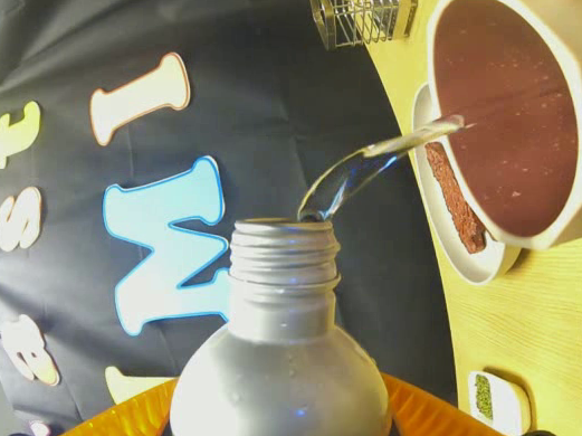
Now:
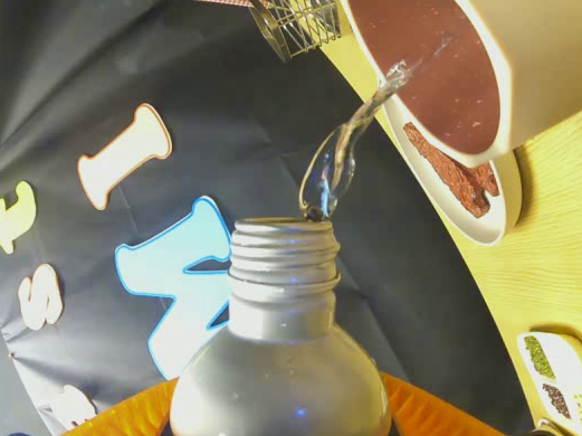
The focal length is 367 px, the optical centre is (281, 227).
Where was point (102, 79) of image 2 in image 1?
[138, 20]
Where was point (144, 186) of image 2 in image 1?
[152, 132]
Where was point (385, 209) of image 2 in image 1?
[381, 213]
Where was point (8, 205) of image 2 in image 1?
[12, 121]
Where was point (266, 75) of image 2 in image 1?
[302, 54]
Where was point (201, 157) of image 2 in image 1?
[216, 117]
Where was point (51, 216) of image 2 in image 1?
[52, 140]
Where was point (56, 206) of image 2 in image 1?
[59, 132]
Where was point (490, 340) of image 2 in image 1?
[444, 367]
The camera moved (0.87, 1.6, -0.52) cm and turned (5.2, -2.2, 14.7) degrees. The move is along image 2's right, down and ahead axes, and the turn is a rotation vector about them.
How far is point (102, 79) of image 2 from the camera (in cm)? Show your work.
In image 1: (138, 20)
Lens distortion: too large to triangulate
Depth ≈ 84.0 cm
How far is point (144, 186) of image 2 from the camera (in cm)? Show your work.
In image 1: (152, 132)
Lens distortion: too large to triangulate
Depth ≈ 75.3 cm
